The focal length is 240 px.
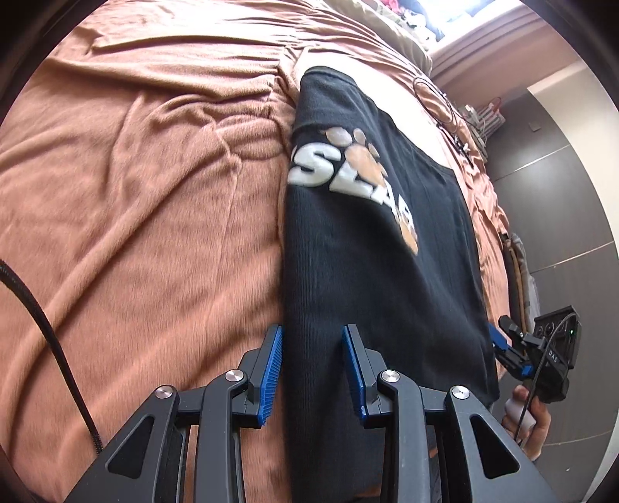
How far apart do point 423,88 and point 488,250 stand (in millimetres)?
509

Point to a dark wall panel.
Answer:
(560, 185)

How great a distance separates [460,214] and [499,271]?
26.3 centimetres

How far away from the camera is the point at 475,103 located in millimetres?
1091

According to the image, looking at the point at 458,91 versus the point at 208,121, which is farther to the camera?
the point at 458,91

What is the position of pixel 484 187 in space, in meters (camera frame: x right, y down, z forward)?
(0.517, -0.239, 0.540)

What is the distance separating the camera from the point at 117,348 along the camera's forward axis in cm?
7.1

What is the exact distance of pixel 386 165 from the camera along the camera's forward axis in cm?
16.8

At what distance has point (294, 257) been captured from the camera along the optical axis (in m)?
0.115

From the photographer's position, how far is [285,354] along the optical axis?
10.5cm

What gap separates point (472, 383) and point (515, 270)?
45.3 centimetres

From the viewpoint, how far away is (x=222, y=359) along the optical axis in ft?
0.320

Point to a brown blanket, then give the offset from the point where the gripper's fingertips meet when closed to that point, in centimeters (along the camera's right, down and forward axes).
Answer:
(135, 193), offset (-8.6, -7.2, -4.1)

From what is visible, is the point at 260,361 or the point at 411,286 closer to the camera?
the point at 260,361

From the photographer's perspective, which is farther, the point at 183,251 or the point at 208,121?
the point at 208,121

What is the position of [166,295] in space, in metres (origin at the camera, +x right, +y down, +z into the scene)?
(-0.064, 0.012, 0.091)

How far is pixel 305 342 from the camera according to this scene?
103 millimetres

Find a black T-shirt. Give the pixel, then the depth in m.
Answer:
(371, 240), 0.128 m

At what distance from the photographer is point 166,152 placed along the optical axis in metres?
0.102

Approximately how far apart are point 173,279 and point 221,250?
0.091 ft
